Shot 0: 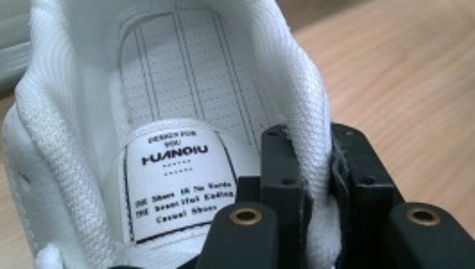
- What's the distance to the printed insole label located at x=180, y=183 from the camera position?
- 0.123 m
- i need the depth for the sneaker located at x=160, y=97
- 0.161 m
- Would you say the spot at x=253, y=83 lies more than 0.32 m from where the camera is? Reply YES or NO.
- NO
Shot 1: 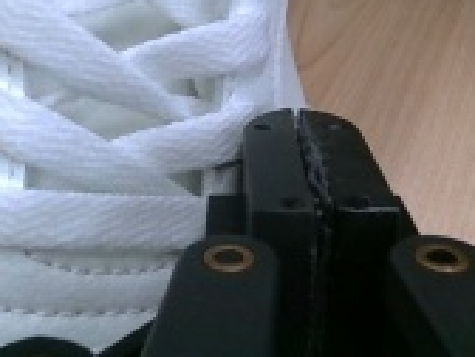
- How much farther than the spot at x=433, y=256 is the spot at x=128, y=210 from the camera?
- 0.028 m
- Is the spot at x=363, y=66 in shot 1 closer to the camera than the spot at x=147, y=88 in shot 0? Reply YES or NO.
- NO
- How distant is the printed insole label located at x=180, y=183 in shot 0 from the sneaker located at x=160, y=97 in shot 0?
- 0.050 m
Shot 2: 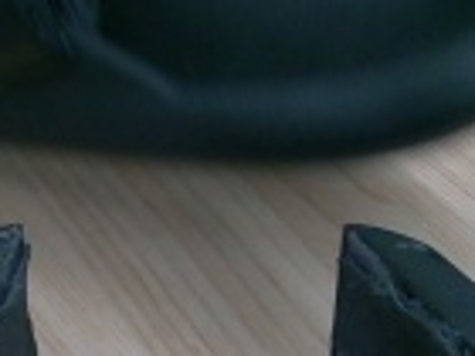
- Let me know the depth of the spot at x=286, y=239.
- 0.220 m
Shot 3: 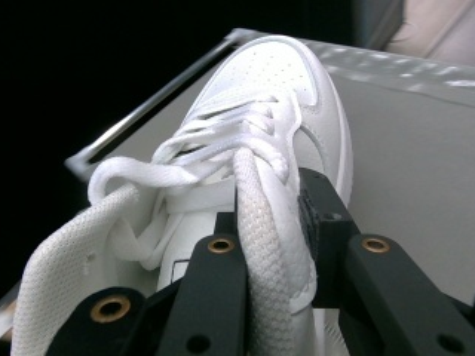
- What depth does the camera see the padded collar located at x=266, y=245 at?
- 0.072 m
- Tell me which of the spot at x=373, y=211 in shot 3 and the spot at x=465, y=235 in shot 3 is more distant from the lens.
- the spot at x=373, y=211 in shot 3
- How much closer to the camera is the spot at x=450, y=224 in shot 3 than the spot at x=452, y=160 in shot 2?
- 0.047 m
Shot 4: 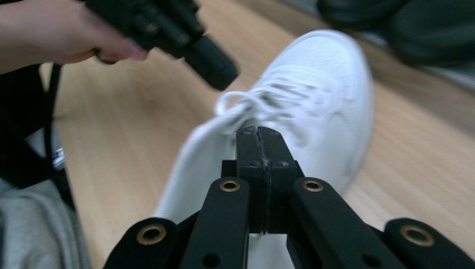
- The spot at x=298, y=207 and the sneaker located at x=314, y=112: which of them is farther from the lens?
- the sneaker located at x=314, y=112
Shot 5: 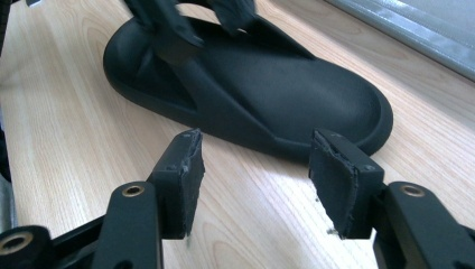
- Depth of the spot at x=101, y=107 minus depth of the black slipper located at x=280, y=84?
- 0.057 m
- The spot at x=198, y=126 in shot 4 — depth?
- 0.273 m
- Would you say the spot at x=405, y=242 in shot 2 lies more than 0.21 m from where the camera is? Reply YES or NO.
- NO
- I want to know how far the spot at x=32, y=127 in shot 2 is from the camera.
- 0.167 m
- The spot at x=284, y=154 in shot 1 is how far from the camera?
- 0.094 m
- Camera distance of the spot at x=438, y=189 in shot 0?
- 0.281 m
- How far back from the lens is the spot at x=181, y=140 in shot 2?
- 0.159 m
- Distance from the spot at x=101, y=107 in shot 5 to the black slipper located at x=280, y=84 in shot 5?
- 0.182 m
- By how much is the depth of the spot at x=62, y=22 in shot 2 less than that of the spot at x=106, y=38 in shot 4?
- 0.036 m
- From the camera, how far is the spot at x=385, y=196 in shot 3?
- 0.215 m
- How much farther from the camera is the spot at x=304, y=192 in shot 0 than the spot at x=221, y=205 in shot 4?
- 0.020 m
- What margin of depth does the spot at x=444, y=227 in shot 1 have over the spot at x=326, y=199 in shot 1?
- 0.120 m
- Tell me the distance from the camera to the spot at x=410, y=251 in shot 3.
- 0.187 m
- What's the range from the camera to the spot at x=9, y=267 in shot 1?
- 0.093 m
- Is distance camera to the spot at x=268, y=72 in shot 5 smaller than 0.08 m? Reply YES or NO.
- NO
